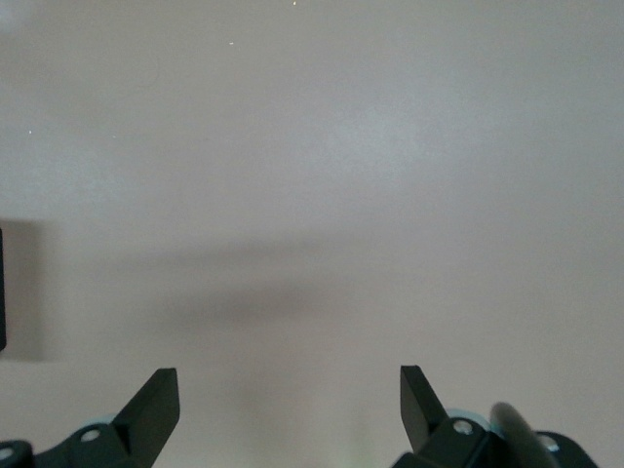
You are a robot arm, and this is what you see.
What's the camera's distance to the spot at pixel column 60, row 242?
Its depth is about 64 centimeters.

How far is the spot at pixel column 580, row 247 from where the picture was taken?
Approximately 60 centimeters.

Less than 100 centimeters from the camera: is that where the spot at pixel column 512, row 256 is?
yes

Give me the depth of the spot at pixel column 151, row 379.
About 14 centimeters from the camera.

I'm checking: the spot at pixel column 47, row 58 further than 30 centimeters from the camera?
yes

